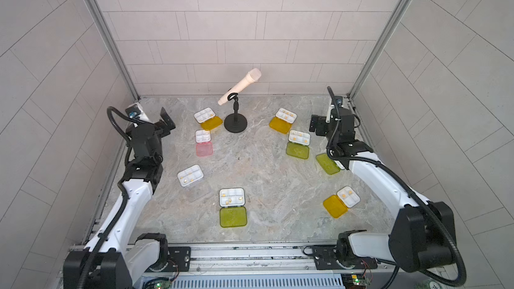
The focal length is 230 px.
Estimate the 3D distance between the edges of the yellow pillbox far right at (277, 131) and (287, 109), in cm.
13.0
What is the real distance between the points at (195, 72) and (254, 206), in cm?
69.0
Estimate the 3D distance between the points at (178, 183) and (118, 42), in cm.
67.0
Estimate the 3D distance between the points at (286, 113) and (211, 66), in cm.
43.9
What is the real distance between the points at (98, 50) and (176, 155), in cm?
55.4
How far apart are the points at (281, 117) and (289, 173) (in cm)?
29.6
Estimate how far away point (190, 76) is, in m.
1.170
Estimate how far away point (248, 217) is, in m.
0.829
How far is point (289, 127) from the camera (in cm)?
109.8
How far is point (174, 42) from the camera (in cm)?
102.0
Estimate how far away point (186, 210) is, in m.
0.846
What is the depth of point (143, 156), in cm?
59.3
